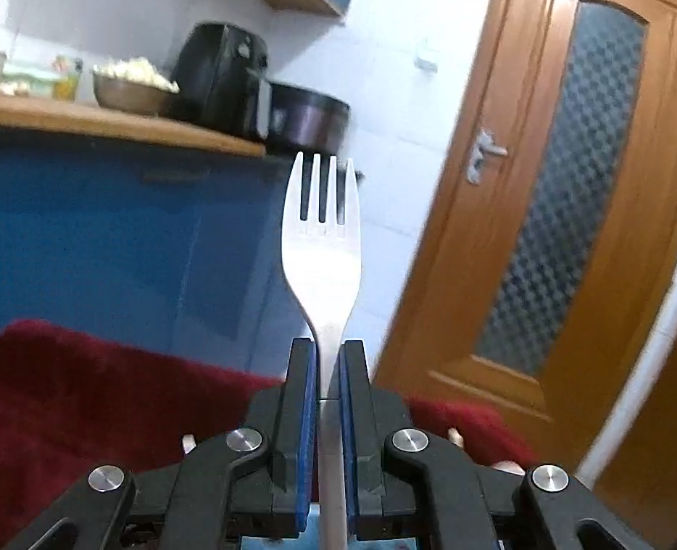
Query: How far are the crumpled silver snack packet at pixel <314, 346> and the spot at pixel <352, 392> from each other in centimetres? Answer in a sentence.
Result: I can't answer that: there isn't a crumpled silver snack packet in the photo.
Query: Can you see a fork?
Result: Yes.
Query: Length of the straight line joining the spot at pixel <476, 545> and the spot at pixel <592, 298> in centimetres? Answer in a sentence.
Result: Measured in 3D, the distance from the spot at pixel <476, 545> to the spot at pixel <592, 298> is 147.7 centimeters.
